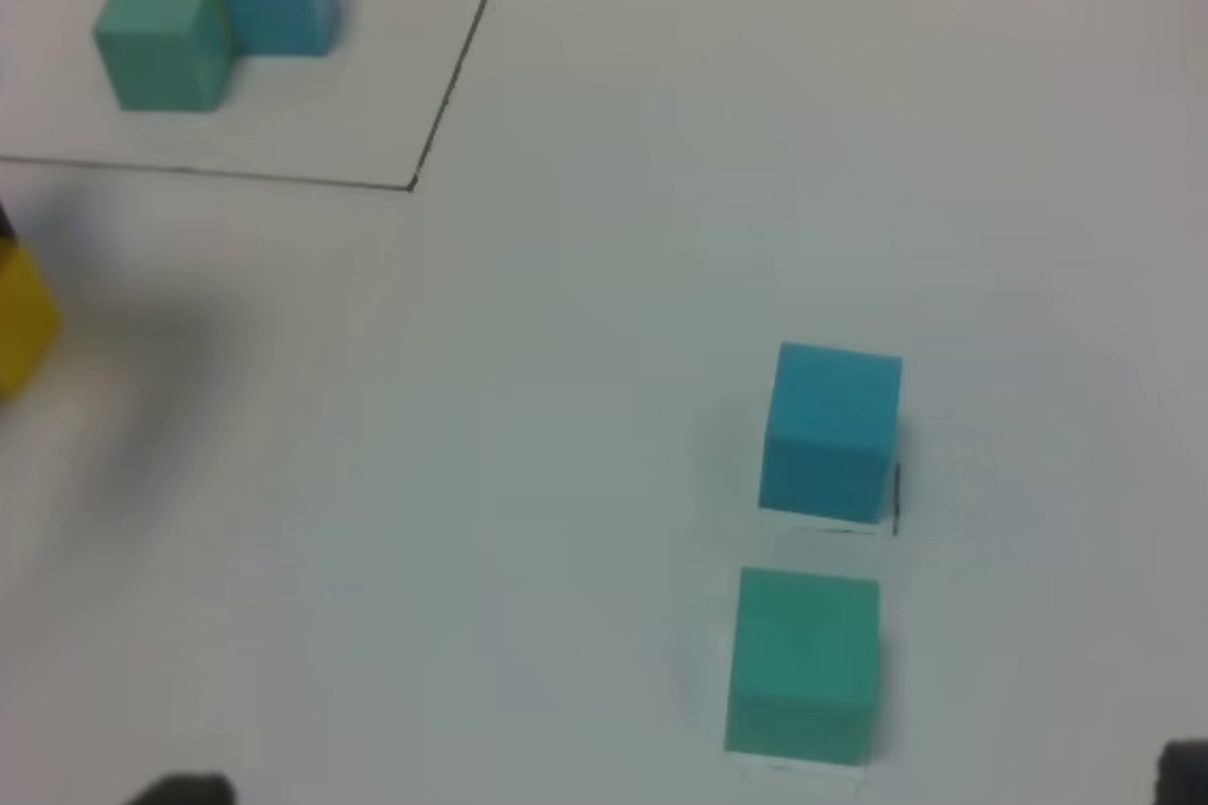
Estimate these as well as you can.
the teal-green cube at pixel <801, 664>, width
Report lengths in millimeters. 41 mm.
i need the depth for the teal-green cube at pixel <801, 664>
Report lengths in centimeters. 36.0 cm.
